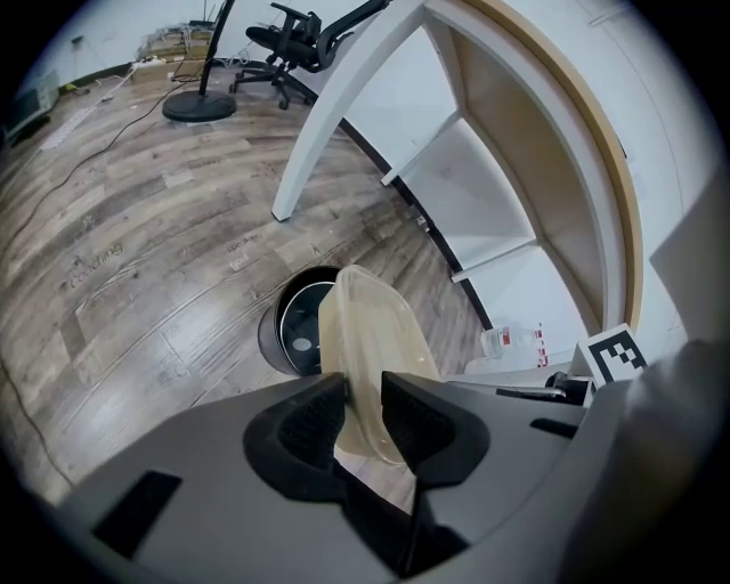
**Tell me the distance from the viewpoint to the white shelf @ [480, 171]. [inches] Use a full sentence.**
The white shelf @ [480, 171] has a depth from the camera of 26.6 inches.

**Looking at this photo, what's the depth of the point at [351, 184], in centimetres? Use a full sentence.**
The distance between the lens and the point at [351, 184] is 70.1 centimetres.

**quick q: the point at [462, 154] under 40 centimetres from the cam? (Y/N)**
N

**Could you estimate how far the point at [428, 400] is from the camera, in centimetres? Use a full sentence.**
The point at [428, 400] lies at roughly 6.2 centimetres from the camera.

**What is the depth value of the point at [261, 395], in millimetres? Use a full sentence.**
The estimated depth of the point at [261, 395] from the camera is 60 millimetres.

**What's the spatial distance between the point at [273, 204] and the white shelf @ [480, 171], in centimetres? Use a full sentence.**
The white shelf @ [480, 171] lies at a distance from the point at [273, 204] of about 96.9 centimetres.

